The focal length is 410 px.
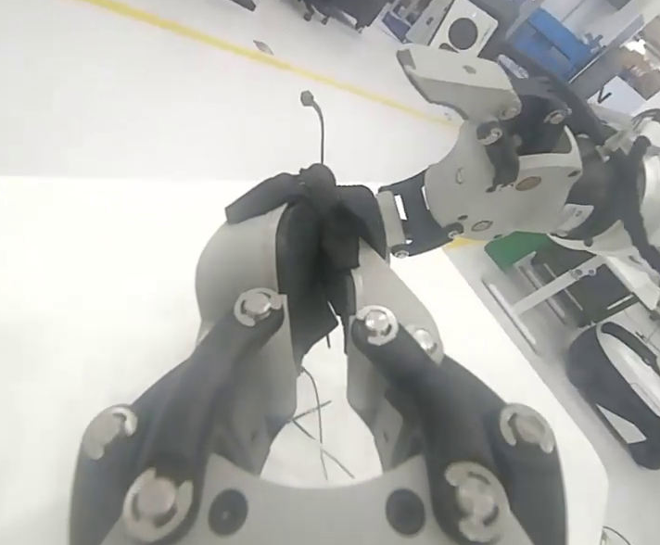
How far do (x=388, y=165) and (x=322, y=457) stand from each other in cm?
250.8

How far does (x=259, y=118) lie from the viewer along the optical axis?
6.535 feet

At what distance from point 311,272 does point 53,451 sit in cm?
24.1

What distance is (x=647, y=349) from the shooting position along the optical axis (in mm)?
2308

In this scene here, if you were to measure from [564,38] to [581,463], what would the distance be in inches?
223.68

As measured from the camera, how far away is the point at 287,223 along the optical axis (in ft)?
0.412

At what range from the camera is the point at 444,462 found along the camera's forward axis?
0.068m

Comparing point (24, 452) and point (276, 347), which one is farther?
point (24, 452)

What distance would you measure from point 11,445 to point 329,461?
0.236 metres

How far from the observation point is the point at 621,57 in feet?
15.615

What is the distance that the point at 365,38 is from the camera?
165.42 inches

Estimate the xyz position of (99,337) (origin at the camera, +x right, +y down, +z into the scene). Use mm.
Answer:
(-176, 46, 323)

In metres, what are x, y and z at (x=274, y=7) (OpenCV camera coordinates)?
(-0.443, -2.141, 3.040)

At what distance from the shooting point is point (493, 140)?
17.6 cm

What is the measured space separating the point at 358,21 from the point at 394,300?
4691 millimetres

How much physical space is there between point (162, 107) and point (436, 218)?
5.507 ft

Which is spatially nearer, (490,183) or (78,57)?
(490,183)

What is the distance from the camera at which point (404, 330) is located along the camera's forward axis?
9.3 centimetres

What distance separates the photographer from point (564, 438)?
65.8 centimetres

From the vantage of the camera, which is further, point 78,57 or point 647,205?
point 78,57

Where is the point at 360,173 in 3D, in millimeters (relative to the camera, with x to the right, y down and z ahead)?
(176, -601, 2358)

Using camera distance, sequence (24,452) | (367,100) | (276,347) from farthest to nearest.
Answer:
(367,100) > (24,452) > (276,347)

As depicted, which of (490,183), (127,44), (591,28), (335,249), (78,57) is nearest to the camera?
(335,249)
